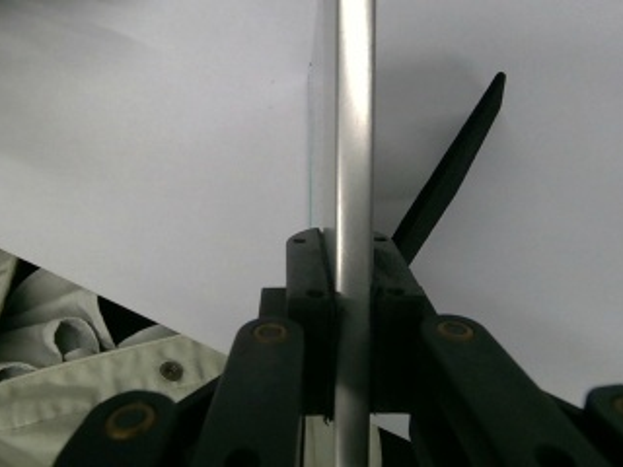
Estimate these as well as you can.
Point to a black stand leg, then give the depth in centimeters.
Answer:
(452, 166), 20.7 centimetres
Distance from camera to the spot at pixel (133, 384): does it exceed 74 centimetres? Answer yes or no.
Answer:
No.
